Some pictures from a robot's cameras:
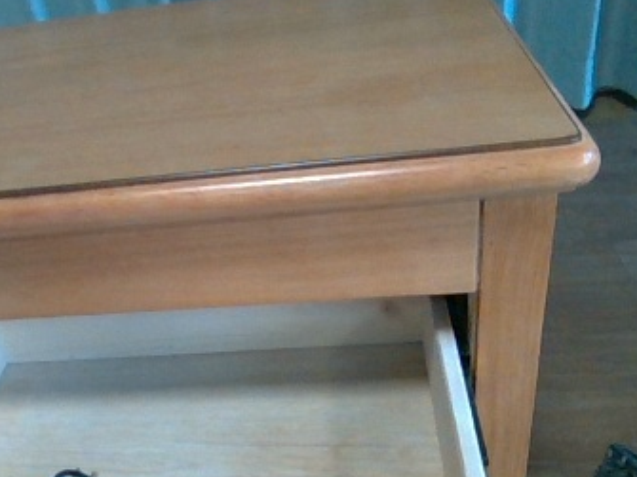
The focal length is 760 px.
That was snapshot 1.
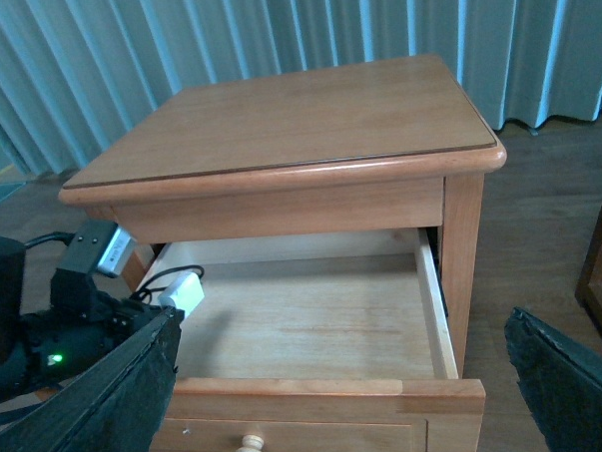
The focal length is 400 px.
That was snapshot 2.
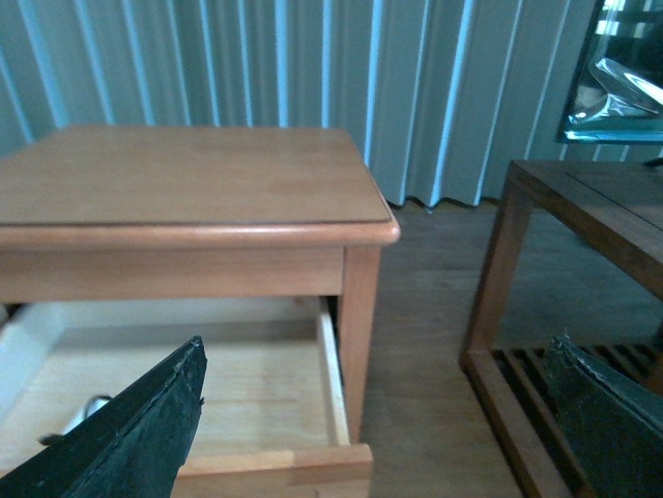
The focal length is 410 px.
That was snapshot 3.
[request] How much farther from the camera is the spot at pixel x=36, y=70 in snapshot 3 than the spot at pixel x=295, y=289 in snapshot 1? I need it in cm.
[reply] 75.8 centimetres.
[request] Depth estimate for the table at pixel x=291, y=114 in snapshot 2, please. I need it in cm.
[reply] 53.7 centimetres.
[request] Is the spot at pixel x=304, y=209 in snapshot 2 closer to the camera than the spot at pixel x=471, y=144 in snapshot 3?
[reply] Yes.
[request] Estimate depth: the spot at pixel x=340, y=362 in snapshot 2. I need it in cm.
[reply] 42.3 centimetres.
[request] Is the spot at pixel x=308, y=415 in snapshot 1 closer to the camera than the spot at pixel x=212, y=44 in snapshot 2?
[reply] Yes.
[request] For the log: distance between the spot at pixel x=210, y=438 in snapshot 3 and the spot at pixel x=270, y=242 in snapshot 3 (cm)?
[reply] 20.0 centimetres.
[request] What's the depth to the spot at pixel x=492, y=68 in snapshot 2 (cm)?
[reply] 125.2 centimetres.
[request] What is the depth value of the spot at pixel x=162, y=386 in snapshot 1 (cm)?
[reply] 53.8 centimetres.
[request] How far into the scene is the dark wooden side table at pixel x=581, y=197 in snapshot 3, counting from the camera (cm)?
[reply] 55.3 centimetres.
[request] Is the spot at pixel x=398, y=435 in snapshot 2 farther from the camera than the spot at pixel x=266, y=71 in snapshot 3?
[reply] No.
